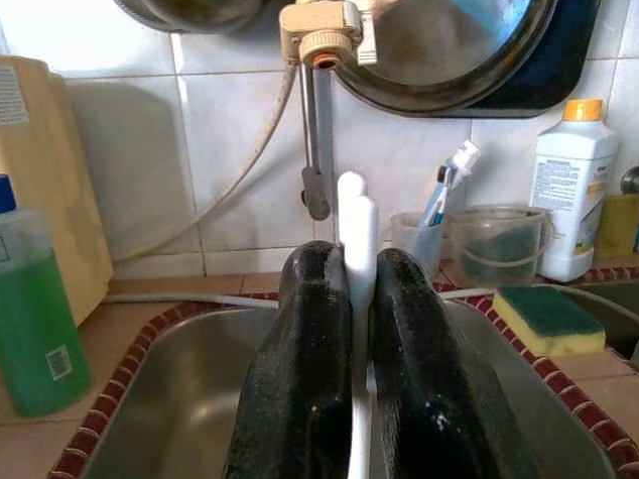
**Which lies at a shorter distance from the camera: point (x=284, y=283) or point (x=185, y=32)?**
Point (x=284, y=283).

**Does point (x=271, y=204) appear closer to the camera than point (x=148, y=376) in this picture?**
No.

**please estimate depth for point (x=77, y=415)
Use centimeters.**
34.7 cm.

